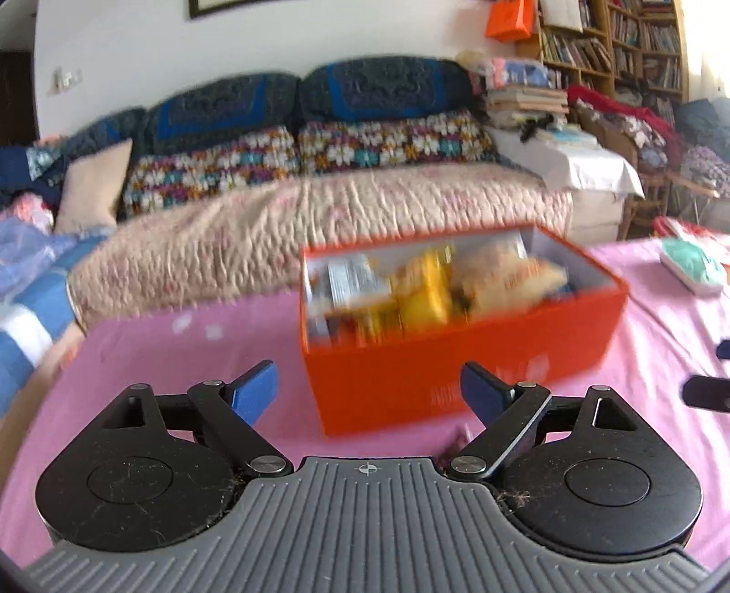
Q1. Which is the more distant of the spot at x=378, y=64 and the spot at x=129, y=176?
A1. spot at x=378, y=64

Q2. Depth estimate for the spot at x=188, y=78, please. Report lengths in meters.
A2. 1.29

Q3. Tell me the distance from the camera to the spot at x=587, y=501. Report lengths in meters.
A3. 0.04

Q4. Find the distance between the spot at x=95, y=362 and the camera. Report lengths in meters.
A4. 0.36

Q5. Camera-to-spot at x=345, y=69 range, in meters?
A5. 1.28

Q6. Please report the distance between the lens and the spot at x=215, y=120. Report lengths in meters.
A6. 1.21

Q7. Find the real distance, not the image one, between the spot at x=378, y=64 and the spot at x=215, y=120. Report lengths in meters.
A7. 0.76

